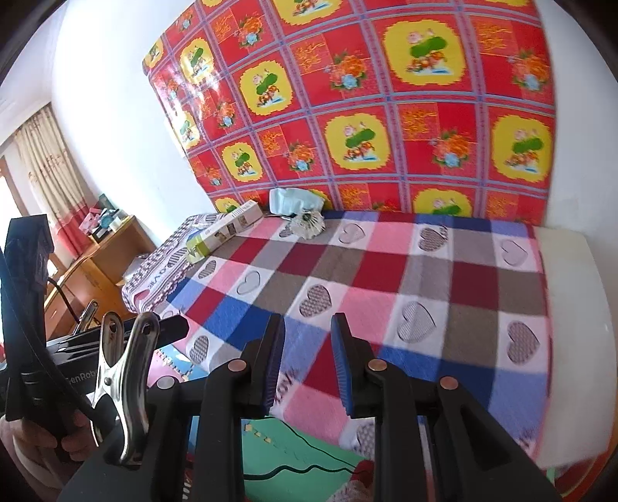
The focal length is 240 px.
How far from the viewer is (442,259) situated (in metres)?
0.32

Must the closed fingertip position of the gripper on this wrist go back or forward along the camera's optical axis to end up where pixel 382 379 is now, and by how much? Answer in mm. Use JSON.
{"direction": "back", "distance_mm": 58}

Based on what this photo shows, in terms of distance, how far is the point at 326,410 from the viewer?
221mm

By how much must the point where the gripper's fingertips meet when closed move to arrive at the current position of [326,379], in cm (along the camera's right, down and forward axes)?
(1.8, 10.3, 12.1)

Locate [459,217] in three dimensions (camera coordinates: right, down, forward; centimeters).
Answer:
(27.0, -7.5, 36.5)

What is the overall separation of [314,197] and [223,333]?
1.064 ft

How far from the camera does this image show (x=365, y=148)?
0.38m

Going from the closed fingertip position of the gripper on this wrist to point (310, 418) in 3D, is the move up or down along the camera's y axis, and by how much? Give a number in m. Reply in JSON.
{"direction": "down", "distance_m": 0.138}

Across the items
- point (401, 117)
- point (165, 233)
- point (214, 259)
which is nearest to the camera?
point (401, 117)

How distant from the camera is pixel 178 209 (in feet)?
2.83

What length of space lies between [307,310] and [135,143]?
932 mm

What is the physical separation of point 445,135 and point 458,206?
133 mm

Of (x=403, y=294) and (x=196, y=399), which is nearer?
(x=196, y=399)

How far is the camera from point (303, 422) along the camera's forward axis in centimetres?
21.9

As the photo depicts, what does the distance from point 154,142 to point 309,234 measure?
66.3 centimetres

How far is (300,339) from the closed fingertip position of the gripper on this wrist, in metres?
0.19

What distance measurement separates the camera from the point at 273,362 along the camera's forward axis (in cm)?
8.9

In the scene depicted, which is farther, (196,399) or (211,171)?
(211,171)

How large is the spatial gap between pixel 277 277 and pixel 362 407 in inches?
13.82

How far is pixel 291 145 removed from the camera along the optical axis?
1.438 feet

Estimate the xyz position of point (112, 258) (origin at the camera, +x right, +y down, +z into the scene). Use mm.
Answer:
(-1531, -5, 1383)

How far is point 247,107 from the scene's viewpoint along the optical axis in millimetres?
407

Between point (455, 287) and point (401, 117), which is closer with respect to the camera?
point (455, 287)

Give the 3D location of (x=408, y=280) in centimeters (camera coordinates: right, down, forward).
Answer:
(13.8, 3.0, 31.3)

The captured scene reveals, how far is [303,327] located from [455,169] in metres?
0.35

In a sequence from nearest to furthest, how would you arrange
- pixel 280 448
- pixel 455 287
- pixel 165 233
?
pixel 455 287, pixel 280 448, pixel 165 233

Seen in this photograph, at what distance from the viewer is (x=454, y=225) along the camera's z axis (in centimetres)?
35.4
